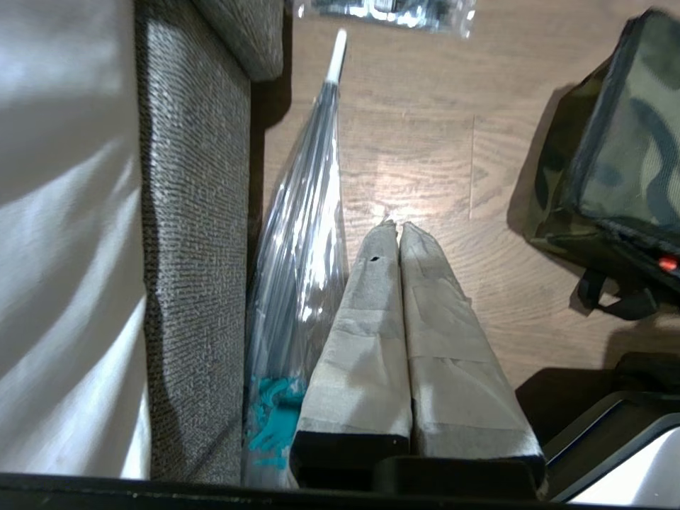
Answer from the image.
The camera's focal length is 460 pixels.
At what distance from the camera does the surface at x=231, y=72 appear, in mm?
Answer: About 404 mm
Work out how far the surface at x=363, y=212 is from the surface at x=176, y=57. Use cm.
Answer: About 33.0 cm
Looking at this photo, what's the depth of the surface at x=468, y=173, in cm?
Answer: About 57.9 cm
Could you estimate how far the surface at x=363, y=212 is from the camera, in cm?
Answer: About 58.4 cm
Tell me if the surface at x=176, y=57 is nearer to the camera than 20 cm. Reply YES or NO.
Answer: NO
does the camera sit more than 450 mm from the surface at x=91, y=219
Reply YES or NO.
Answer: NO
